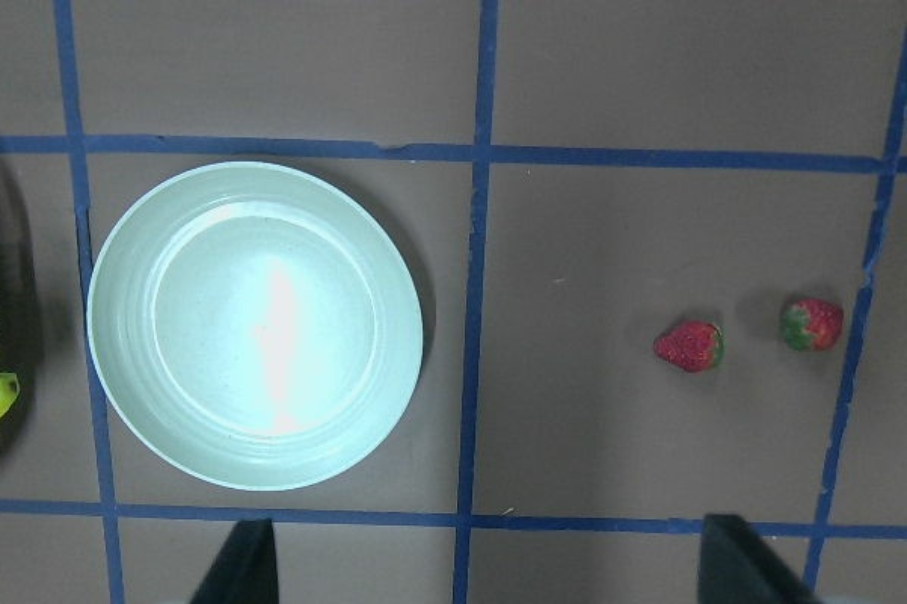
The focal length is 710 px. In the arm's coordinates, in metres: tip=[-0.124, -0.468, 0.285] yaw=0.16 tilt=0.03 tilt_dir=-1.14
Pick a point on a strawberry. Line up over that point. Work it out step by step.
Strawberry: at (690, 346)
Spot straight below the gripper: (460, 314)
Gap right in the picture ~ 0.134 m
Gap up in the picture ~ -0.018 m
Picture right, in the arm's axes = (cos(yaw), sin(yaw)) = (cos(0.16), sin(0.16)) = (0.987, 0.159)
Picture up, in the arm's axes = (-sin(yaw), cos(yaw)) = (-0.159, 0.987)
Move = gap right * picture right + gap up * picture up = 0.134 * (0.987, 0.159) + (-0.018) * (-0.159, 0.987) = (0.135, 0.004) m
New position = tip + move = (-0.124, -0.468) + (0.135, 0.004) = (0.011, -0.464) m
Distance to move = sqrt(0.135**2 + 0.004**2) = 0.135 m
Lined up to begin with (within 0.02 m)? 0.135 >= 0.02, so no
